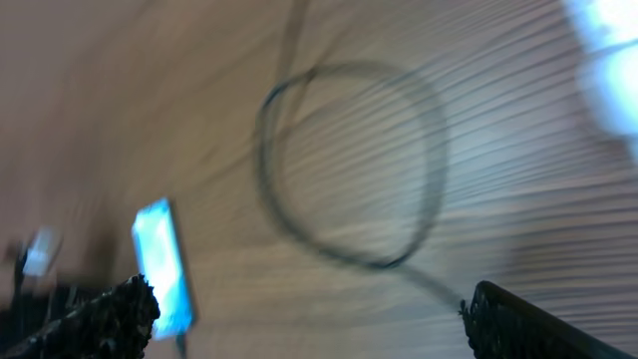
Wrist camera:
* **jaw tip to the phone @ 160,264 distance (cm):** 37.7
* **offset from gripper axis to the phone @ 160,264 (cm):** 19.8 left / 19.8 down
